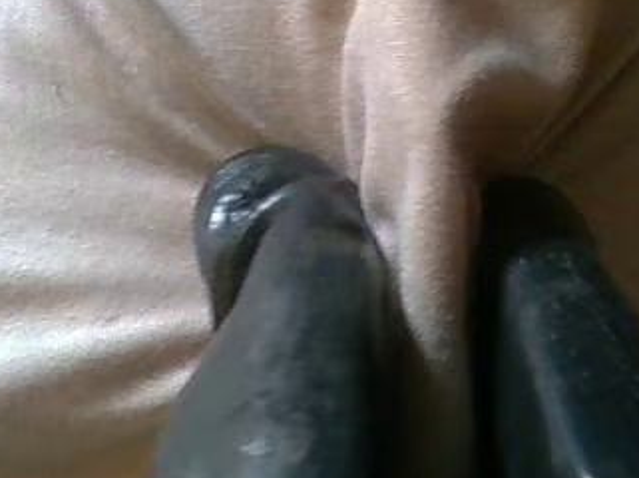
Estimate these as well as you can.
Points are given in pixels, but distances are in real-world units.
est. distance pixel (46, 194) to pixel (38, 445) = 3.2 cm
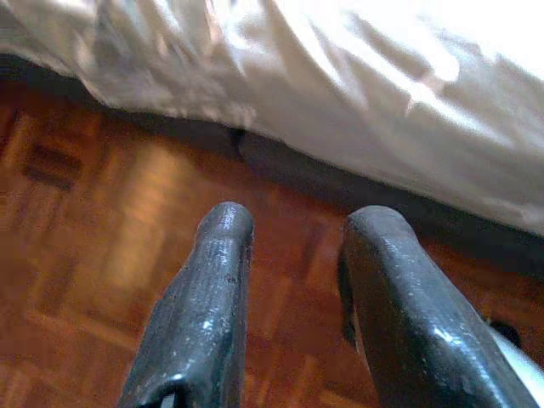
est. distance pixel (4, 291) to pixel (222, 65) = 79.5 cm
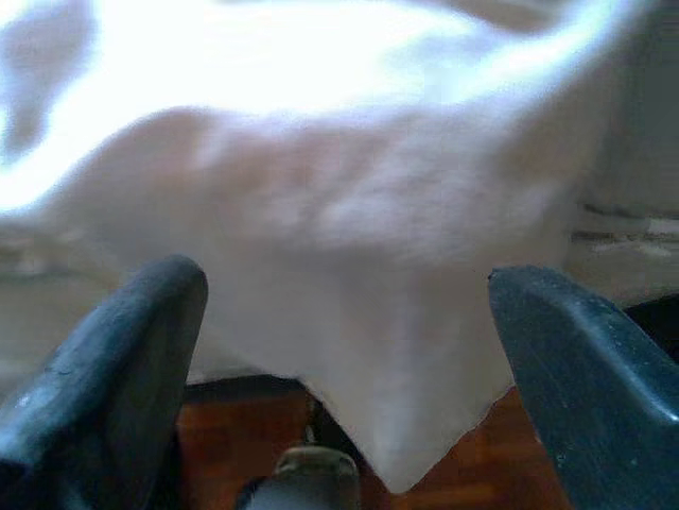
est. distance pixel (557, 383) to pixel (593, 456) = 1.2 cm
